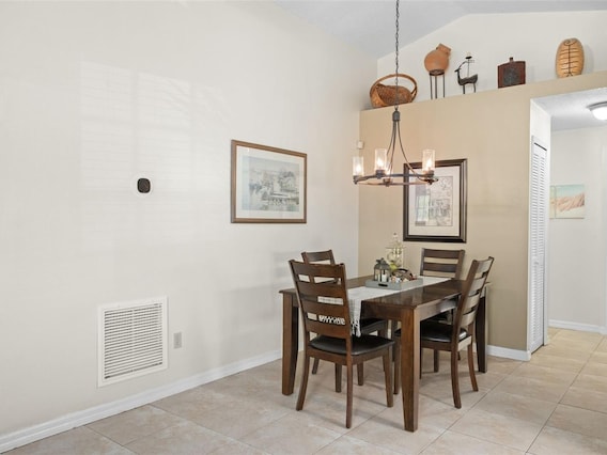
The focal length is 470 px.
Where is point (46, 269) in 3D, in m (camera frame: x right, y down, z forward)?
(-1.50, 0.25, 2.78)

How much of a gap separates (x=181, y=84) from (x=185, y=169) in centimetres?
62

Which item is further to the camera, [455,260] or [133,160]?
[455,260]

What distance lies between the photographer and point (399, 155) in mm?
5100

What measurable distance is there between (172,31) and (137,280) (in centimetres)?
179

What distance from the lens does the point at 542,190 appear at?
4.67m

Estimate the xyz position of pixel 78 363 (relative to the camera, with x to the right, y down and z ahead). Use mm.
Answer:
(-1384, 838, 2935)

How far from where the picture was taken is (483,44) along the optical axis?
4.89 meters

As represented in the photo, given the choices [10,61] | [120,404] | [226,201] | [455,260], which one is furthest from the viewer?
[455,260]

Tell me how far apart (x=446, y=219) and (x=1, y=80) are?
12.6 feet

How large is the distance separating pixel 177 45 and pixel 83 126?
99 centimetres

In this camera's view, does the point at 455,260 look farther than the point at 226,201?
Yes

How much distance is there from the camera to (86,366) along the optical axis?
9.75 feet

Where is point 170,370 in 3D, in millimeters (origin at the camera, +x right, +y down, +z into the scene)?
(-964, 1034, 3450)

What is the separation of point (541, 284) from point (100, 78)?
14.3 ft

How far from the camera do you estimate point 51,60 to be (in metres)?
2.79

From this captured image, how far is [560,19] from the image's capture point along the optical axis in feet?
14.5

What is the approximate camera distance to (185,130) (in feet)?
11.7

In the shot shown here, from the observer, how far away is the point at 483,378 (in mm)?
3782

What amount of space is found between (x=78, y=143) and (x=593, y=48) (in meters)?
4.36

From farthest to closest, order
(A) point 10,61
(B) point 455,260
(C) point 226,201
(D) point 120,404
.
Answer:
1. (B) point 455,260
2. (C) point 226,201
3. (D) point 120,404
4. (A) point 10,61

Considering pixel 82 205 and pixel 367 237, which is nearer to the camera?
pixel 82 205

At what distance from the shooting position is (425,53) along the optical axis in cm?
529
